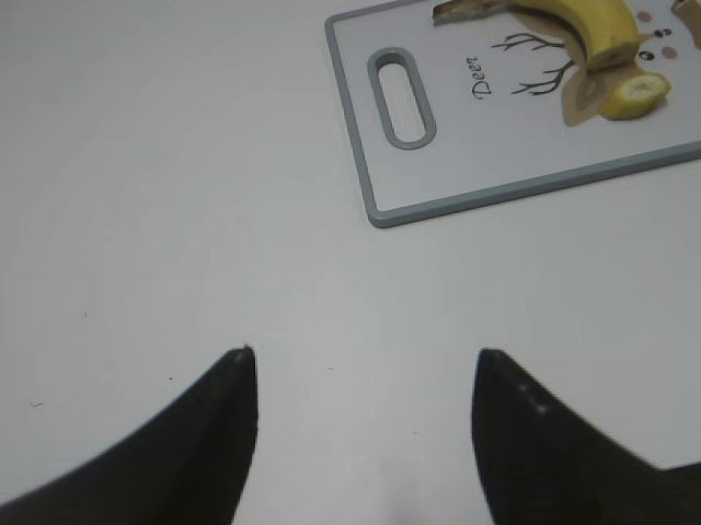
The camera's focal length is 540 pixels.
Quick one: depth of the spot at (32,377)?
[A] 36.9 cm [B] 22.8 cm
A
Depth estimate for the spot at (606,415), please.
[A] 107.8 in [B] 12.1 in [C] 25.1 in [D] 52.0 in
B
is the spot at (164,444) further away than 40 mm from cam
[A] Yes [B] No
A
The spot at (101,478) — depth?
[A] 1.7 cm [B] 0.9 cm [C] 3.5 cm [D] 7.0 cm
D
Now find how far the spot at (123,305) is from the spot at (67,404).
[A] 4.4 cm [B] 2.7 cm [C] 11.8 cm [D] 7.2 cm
D
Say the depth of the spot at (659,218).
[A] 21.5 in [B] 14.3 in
B
